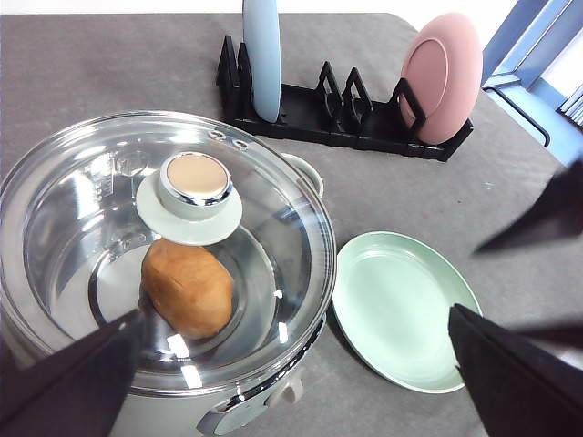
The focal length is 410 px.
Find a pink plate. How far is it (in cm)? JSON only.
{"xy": [442, 67], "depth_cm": 62.8}
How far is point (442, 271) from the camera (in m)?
0.56
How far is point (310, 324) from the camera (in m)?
0.31
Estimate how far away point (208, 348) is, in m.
0.37
